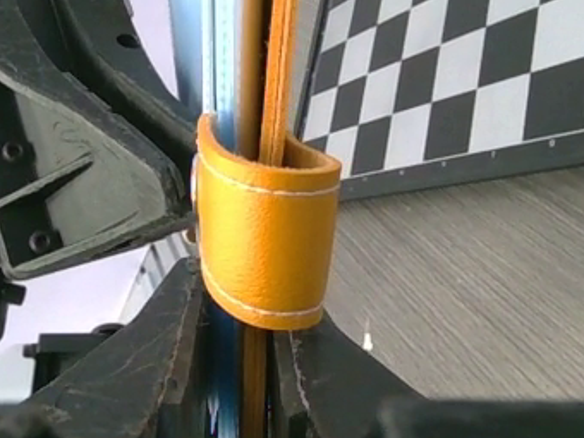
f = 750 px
camera range to the point at 19,232: 8.8 in
camera range to the point at 337,59: 20.7 in
camera range to the point at 267,112: 4.3 in
camera range to the point at 371,7: 19.8 in
camera range to the point at 536,169: 13.3 in
camera range to the point at 330,59: 21.1 in
